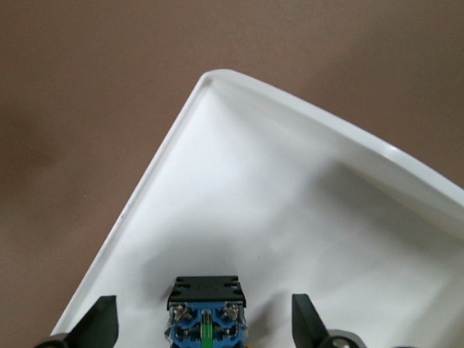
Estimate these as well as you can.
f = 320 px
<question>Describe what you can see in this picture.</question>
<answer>A white tray or shallow bin with raised edges fills much of the view, with one corner pointing up. At the bottom edge are two dark gripper fingers, with a small black and blue device with a green strip between them. The area around the tray is plain brown.</answer>
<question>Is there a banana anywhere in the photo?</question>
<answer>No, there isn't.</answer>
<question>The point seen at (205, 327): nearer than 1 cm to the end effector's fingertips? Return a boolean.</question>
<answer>False</answer>
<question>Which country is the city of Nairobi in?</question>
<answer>Nairobi is in Kenya.</answer>
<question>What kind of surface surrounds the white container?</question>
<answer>It is surrounded by a plain, smooth-looking brown surface.</answer>
